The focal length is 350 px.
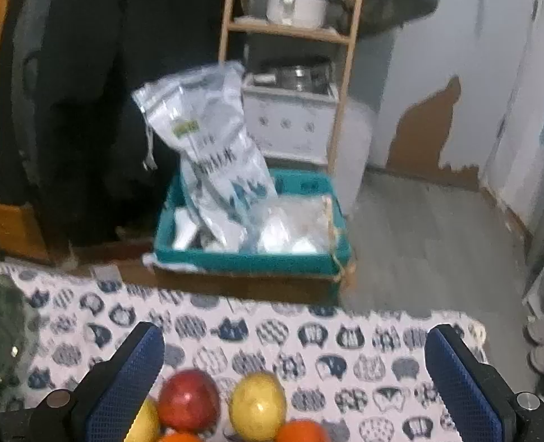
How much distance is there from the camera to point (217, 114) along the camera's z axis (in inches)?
25.55

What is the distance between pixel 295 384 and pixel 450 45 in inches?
62.02

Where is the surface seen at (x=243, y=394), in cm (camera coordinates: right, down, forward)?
(-3.2, 17.7, 32.4)

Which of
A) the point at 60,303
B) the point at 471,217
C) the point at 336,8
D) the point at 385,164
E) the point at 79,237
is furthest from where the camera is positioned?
the point at 385,164

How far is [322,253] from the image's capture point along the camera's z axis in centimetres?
60.8

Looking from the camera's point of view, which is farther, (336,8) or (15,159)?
(336,8)

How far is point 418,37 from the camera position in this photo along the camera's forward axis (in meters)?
1.307

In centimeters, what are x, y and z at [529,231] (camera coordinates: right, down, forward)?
(125.2, 4.1, 135.4)

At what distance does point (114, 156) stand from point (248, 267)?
1.271ft

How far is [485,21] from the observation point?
46.97 inches

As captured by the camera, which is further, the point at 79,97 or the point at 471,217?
the point at 471,217

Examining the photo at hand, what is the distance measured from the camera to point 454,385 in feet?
0.269

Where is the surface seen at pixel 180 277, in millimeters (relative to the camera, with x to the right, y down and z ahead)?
(-168, 102, 612)

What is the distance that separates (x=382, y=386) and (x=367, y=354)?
0.162 feet

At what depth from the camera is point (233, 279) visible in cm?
61.5

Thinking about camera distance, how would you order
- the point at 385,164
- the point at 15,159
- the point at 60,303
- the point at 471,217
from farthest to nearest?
the point at 385,164 > the point at 471,217 > the point at 15,159 > the point at 60,303

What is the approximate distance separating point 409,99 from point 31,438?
5.635 feet

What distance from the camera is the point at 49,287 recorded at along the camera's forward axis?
1.450ft

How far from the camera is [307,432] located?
0.955 feet

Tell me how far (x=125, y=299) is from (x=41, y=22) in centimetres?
55.4

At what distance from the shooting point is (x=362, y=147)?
45.36 inches

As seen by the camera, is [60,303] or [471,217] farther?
[471,217]
